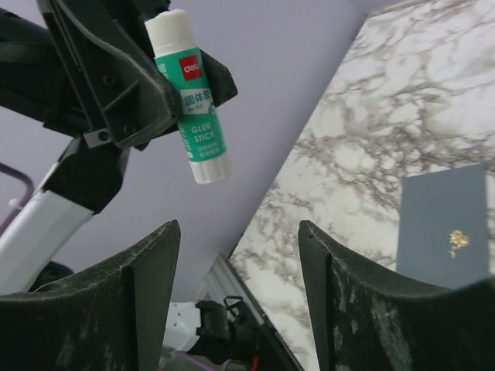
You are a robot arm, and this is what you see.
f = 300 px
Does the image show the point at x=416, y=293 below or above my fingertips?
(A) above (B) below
(B)
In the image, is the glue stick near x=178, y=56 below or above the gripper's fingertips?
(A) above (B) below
(A)
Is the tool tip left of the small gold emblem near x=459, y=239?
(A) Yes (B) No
(A)
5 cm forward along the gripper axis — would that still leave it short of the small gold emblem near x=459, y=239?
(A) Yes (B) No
(A)
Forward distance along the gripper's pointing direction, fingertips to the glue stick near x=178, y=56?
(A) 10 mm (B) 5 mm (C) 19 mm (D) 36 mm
(D)
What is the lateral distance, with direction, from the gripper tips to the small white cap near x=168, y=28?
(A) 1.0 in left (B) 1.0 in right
(A)
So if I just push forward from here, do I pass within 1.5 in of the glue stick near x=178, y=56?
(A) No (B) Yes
(A)
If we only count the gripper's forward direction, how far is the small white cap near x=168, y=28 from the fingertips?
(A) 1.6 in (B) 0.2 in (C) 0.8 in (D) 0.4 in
(A)
